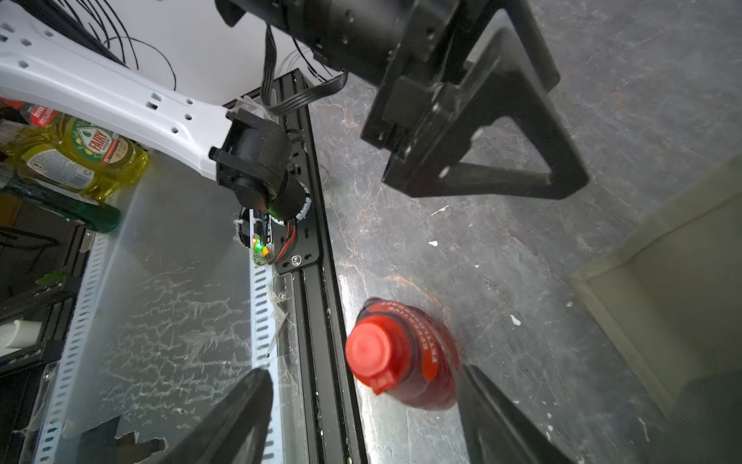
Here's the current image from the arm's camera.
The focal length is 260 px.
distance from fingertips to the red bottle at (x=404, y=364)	2.8 cm.
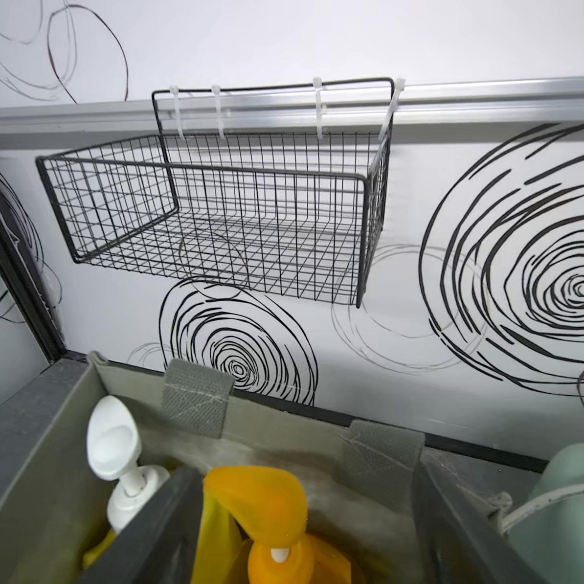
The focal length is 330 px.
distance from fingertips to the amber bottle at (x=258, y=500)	7.2 cm.
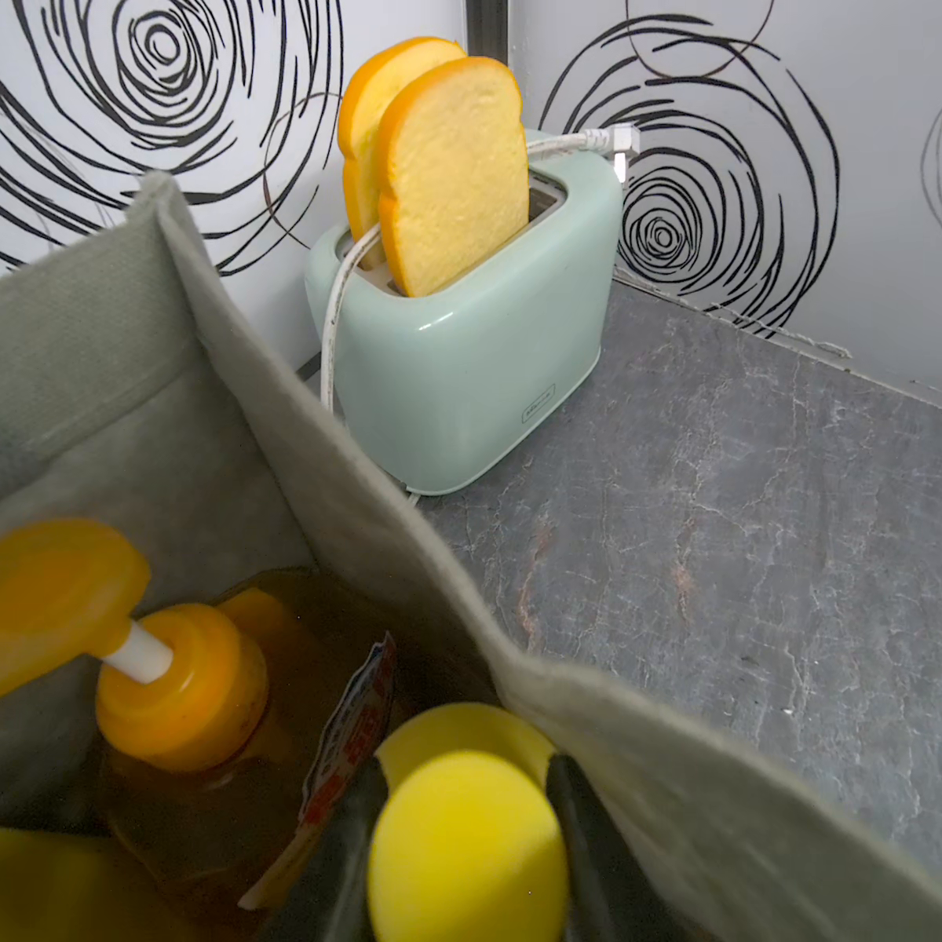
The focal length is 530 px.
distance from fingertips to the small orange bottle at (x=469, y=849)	2.5 cm.
